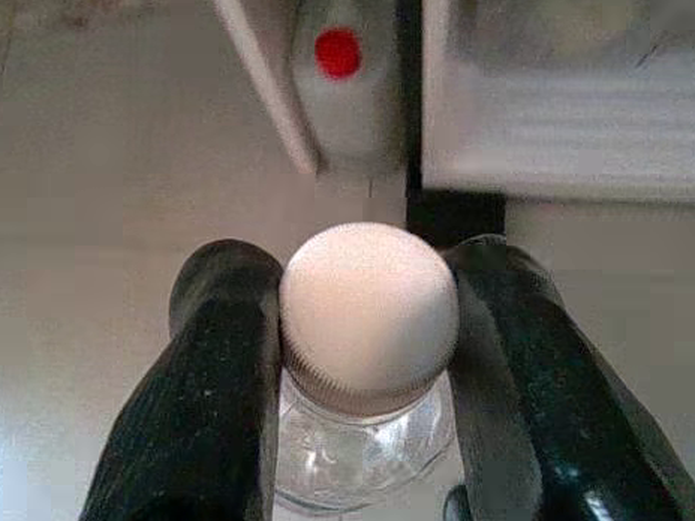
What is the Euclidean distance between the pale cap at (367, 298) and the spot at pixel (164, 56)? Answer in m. 0.825 m
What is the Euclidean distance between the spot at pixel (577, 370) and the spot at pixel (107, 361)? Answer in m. 0.744 m
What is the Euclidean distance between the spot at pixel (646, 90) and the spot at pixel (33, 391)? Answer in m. 0.772 m
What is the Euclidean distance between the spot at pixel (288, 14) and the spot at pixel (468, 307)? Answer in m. 0.478 m
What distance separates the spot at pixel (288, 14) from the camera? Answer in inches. 19.9 in
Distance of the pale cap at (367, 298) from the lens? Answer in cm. 8.7 cm
